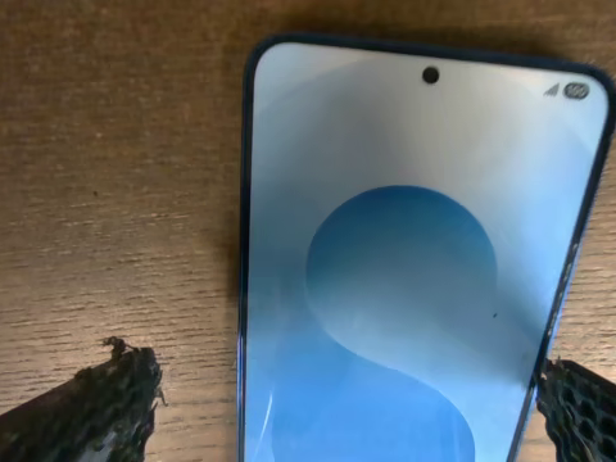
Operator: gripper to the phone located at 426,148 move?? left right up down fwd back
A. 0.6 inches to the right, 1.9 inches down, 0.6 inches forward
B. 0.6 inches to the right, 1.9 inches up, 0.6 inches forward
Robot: B
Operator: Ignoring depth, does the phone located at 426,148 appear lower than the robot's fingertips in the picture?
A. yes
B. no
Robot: B
